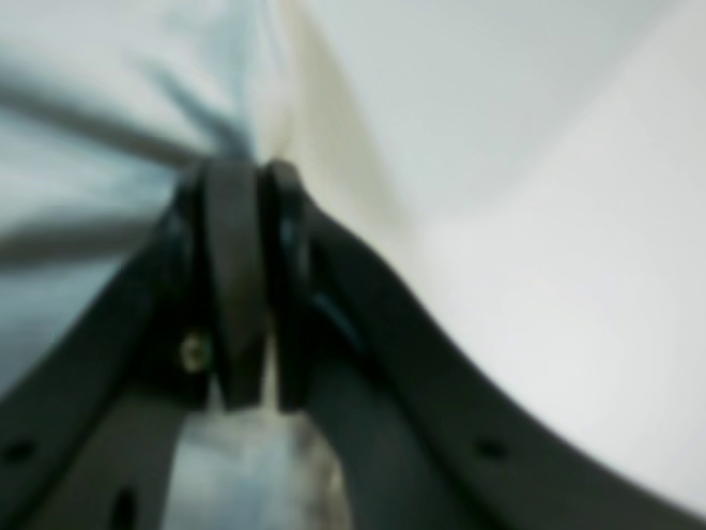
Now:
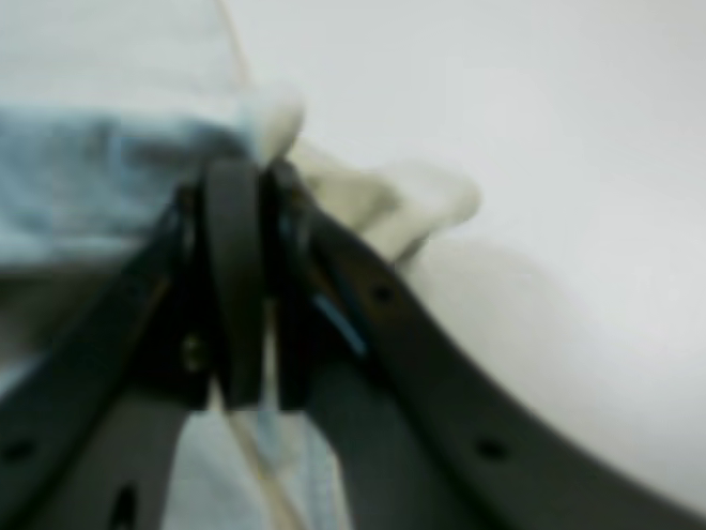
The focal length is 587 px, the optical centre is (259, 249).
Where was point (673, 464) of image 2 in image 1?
out of view
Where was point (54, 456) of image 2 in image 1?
on the gripper
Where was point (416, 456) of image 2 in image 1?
on the gripper
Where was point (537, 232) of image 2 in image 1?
out of view
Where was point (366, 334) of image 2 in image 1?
on the gripper
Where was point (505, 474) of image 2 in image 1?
on the gripper
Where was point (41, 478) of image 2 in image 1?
on the gripper
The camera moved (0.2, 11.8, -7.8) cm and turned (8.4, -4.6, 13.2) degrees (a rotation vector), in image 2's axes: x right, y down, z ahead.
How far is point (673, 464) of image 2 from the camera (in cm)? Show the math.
In image 1: out of view, so can't triangulate
Depth ≈ 16.9 cm
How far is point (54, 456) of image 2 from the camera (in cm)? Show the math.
In image 1: it moves with the camera, so can't triangulate
Depth ≈ 5.7 cm
